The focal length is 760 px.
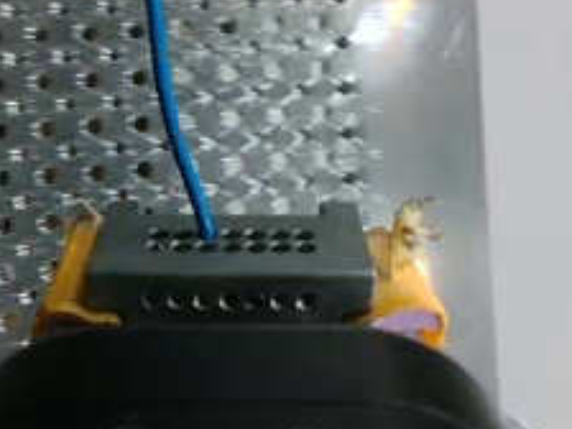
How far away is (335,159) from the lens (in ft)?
1.106

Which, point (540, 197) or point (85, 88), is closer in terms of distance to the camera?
point (85, 88)

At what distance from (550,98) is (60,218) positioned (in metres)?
0.226

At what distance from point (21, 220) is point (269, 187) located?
0.348 ft

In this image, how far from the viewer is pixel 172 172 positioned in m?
0.325

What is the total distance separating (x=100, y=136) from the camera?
12.57 inches

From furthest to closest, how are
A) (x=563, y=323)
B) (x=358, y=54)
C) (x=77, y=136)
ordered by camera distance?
(x=563, y=323), (x=358, y=54), (x=77, y=136)

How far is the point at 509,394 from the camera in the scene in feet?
1.191

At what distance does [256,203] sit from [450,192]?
8.7cm

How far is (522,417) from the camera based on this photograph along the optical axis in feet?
1.196

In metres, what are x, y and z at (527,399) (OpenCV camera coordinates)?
(0.111, 0.085, 0.364)

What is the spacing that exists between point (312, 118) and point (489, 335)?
0.124 m

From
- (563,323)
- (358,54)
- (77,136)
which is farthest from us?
(563,323)

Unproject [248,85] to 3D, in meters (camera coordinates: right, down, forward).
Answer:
(-0.016, -0.056, 0.330)

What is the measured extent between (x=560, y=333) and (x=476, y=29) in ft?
0.472

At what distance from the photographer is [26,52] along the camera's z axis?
0.314m

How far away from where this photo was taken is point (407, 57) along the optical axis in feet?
1.124

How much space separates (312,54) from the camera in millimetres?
335

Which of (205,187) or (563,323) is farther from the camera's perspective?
(563,323)

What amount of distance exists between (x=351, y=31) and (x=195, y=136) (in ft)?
0.272

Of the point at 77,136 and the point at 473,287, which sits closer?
the point at 77,136

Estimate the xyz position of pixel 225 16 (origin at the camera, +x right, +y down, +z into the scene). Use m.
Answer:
(-0.026, -0.086, 0.329)

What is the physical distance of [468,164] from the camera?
347 millimetres
